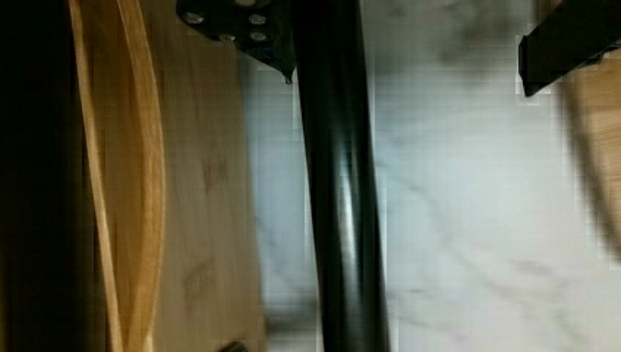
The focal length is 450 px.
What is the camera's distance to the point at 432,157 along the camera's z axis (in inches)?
8.58

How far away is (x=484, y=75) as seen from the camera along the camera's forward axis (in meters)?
0.21

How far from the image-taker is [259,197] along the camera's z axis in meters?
0.23

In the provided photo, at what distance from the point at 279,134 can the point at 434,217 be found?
0.09 meters

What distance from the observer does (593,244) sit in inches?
8.22

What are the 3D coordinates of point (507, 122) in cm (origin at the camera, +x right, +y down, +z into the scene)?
(8.8, -2.3, 21.1)

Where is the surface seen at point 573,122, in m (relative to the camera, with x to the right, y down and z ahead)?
(0.114, -0.022, 0.202)

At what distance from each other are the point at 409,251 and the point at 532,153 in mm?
74

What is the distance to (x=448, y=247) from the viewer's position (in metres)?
0.22

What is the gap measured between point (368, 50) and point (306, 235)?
0.10 meters

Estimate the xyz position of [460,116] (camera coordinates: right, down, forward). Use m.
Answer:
(0.068, -0.026, 0.214)

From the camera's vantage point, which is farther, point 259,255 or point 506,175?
point 259,255

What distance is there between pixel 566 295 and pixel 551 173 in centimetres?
5.8

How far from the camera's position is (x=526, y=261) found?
0.704 feet

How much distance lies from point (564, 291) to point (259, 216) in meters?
0.15

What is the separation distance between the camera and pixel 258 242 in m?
0.24

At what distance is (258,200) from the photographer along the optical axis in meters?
0.23

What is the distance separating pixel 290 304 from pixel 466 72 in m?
0.14

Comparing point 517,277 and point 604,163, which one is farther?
point 517,277

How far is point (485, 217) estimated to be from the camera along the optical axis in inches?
8.50

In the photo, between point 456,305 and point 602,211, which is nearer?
point 602,211
